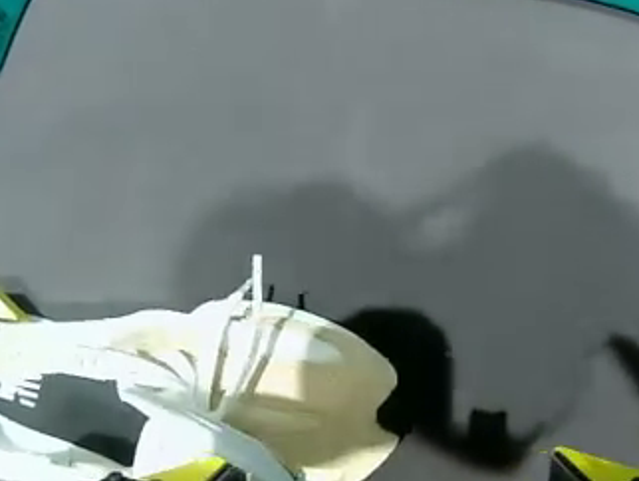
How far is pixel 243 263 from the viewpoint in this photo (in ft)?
0.77

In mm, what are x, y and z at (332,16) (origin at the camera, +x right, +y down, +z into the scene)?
(2, -153, 260)

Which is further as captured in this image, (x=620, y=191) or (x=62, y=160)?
(x=62, y=160)

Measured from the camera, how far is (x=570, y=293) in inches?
8.28

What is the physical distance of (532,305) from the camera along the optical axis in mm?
212

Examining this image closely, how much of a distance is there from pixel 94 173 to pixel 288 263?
6.05 inches

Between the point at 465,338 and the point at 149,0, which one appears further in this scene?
the point at 149,0

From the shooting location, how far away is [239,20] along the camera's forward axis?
0.27 metres

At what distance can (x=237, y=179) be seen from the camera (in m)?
0.24

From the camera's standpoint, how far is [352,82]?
24.7 centimetres

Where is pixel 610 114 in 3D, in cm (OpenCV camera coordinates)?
(18.9, -9.5, 22.8)

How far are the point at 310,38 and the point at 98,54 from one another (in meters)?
0.17

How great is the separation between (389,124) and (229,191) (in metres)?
0.10

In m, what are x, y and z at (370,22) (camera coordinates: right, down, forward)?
(0.027, -0.147, 0.256)

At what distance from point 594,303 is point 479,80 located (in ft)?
0.51

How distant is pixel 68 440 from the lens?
0.739 ft

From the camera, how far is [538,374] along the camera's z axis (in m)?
0.20

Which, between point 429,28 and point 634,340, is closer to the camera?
point 634,340

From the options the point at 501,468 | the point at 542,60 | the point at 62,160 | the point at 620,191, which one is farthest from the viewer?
the point at 62,160

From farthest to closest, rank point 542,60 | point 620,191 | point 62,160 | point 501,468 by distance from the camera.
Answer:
1. point 62,160
2. point 542,60
3. point 620,191
4. point 501,468

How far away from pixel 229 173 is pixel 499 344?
0.18 meters

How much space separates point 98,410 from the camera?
22.7 centimetres

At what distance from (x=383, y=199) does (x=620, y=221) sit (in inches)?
5.91
